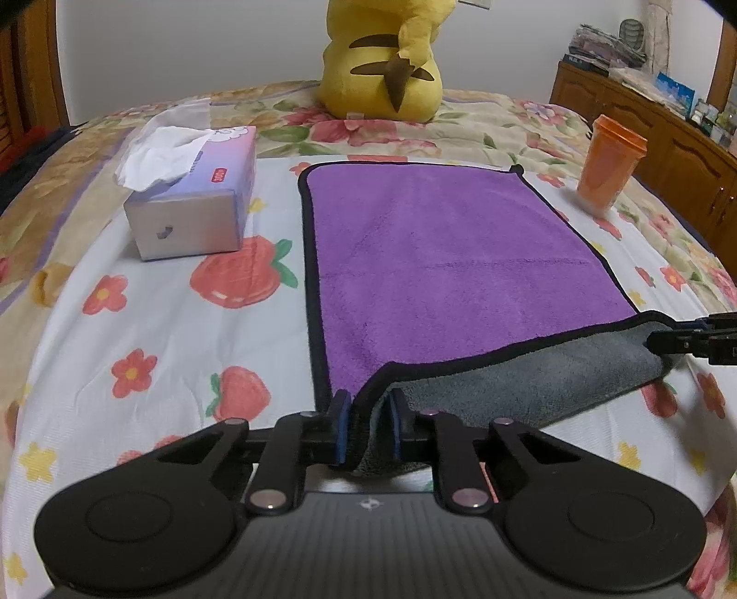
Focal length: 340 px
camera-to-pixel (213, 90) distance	118.0 cm
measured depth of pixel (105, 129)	46.1 cm
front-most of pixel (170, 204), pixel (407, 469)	pixel (407, 469)
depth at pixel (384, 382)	16.1 cm
